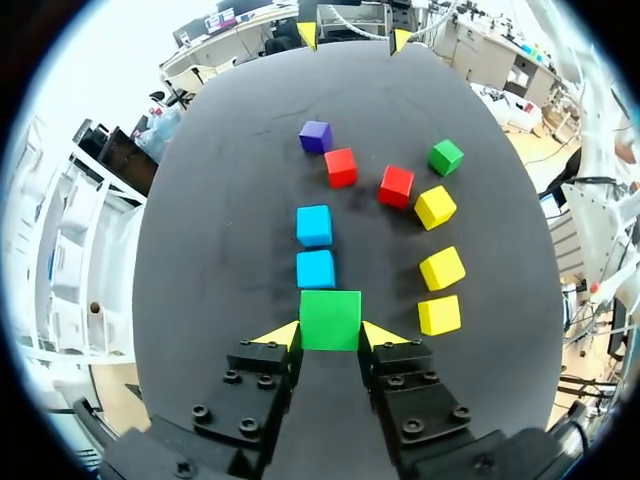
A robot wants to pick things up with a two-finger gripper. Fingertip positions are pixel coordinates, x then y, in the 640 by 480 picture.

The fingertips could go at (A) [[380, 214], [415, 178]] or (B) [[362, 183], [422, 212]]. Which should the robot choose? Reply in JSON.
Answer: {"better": "A", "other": "blocked"}

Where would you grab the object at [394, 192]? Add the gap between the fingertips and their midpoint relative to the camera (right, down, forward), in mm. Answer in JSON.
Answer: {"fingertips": [[380, 220], [401, 165]], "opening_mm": 80, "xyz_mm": [70, -61, 222]}

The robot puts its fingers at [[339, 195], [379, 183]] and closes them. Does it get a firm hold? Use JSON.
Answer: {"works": false, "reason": "slips"}

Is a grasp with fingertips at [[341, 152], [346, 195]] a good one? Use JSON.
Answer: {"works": true}

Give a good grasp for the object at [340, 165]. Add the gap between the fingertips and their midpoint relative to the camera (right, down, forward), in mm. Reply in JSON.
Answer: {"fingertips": [[319, 177], [362, 168]], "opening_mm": 52, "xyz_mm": [14, -84, 236]}

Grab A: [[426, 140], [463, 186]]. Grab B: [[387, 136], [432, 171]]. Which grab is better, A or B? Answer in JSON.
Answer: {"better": "A", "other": "slips"}

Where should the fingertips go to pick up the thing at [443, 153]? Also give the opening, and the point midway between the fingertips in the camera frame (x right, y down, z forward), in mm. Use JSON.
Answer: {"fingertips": [[429, 148], [456, 177]], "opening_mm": 53, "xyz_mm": [146, -105, 226]}

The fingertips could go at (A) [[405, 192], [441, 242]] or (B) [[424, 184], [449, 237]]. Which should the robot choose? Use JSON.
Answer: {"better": "B", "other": "blocked"}

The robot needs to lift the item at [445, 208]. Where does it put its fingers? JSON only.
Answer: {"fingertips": [[418, 194], [445, 230]]}

